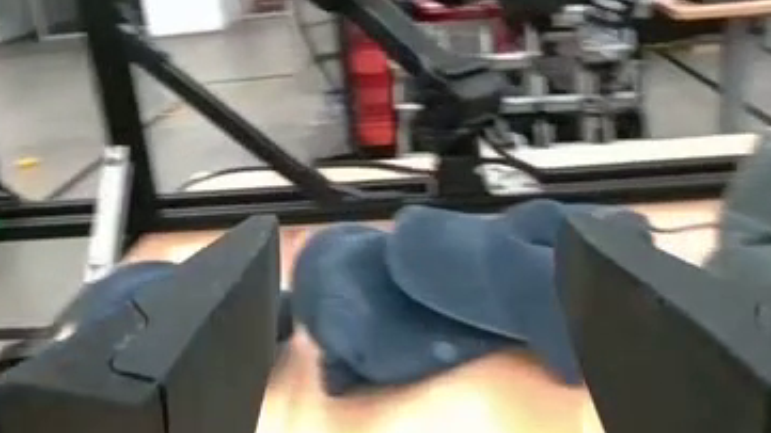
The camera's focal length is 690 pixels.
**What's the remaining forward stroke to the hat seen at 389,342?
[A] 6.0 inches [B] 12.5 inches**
B

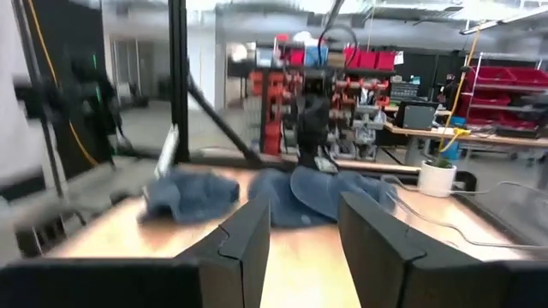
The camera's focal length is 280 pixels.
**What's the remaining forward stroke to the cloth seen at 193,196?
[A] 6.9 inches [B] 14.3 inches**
B

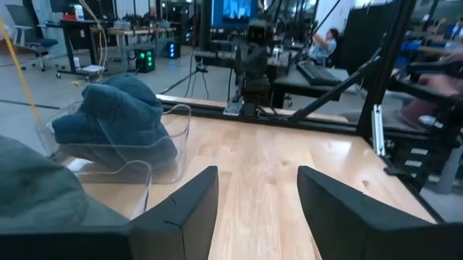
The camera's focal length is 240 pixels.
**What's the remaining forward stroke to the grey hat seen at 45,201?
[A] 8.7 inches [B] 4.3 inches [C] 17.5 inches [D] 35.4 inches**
B

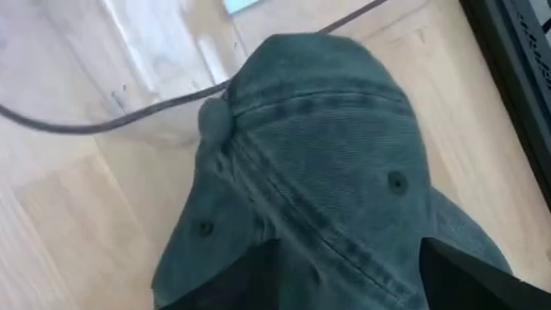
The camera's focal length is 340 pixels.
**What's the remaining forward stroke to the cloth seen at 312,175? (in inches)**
0.4 inches

